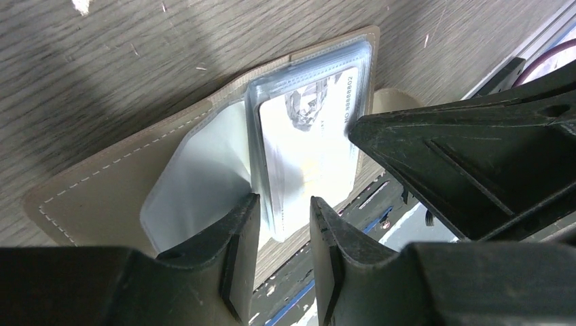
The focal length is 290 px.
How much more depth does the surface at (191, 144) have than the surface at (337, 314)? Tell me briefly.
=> Roughly 1.9 in farther from the camera.
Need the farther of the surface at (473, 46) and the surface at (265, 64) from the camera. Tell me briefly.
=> Probably the surface at (473, 46).
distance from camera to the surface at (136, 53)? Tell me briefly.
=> Roughly 3.5 in from the viewpoint.
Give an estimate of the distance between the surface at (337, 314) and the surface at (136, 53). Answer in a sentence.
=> I get 3.6 in.
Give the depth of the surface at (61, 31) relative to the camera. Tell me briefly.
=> Looks like 2.9 in.
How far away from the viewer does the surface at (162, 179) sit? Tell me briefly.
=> Depth: 4.4 in.
